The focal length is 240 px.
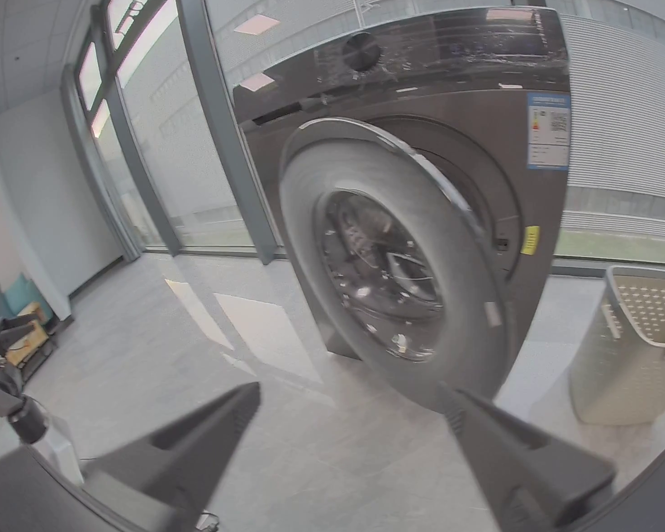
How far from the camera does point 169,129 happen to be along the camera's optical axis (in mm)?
1422

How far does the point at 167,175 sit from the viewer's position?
174.1 centimetres

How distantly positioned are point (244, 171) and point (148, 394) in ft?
4.09

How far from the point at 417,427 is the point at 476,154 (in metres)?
0.64

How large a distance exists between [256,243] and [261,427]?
3.547ft

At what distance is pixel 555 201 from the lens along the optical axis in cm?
26.1

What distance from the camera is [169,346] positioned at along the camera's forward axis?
105.5 cm

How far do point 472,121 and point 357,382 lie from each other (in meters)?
0.73

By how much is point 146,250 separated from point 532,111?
12.805 ft

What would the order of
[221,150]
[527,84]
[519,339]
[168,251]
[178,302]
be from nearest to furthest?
[527,84], [519,339], [221,150], [178,302], [168,251]

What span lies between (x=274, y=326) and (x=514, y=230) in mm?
946

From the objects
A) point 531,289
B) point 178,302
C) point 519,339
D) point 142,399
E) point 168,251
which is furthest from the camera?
point 168,251

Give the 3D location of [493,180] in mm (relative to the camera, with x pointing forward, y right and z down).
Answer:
(299, 244, -130)

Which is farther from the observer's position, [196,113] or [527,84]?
[196,113]

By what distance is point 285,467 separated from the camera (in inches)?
20.16

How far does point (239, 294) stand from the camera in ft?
4.33

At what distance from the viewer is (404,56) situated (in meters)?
0.25

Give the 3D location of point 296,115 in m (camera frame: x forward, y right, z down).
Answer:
(0.370, -0.065, -0.265)

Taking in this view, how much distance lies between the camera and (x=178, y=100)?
1232mm

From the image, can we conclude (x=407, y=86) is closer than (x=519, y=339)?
Yes

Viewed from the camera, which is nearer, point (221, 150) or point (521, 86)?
point (521, 86)

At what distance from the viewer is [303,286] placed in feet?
2.12

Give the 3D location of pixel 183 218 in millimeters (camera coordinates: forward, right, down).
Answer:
(1986, -1399, -440)
